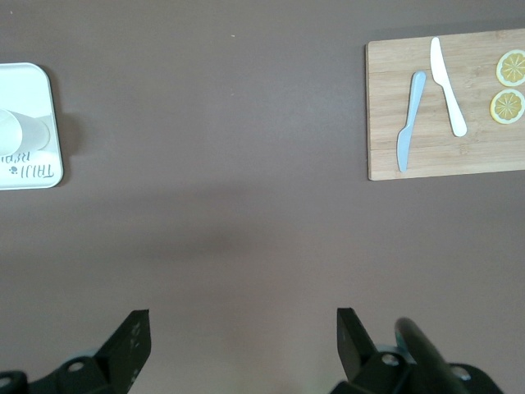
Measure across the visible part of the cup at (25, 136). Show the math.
Real size ≈ 6.2 cm
Opposite edges: (25, 115), (25, 151)
Apparent size = 151 - 115 = 36 px
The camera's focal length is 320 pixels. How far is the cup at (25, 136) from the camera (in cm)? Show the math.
Distance from the camera = focal length · real size / apparent size = 320 · 6.2 / 36 = 55.1 cm
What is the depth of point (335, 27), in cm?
54.3
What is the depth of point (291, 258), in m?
0.612
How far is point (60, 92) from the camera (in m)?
0.566
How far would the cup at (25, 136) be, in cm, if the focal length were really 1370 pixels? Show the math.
Distance from the camera = focal length · real size / apparent size = 1370 · 6.2 / 36 = 235.9 cm
